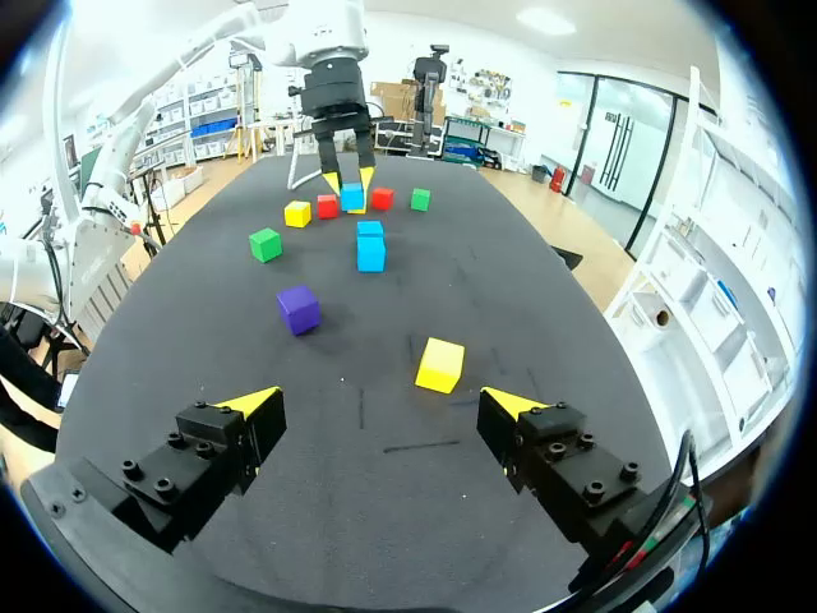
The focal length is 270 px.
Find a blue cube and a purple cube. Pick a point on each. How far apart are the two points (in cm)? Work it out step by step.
Blue cube: at (370, 245), depth: about 30.6 cm
Purple cube: at (299, 305), depth: about 22.3 cm
Offset in the image plane: about 8.7 cm
Depth offset = 30.6 - 22.3 = 8.3 cm
Total distance = sqrt(offset in the image plane^2 + depth offset^2) = sqrt(8.7^2 + 8.3^2) = 12.0 cm
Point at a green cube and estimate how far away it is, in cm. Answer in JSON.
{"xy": [264, 243], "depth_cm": 29.7}
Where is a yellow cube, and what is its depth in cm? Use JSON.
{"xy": [441, 364], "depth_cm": 19.4}
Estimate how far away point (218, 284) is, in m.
0.28
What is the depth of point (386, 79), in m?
2.96
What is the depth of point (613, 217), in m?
2.72
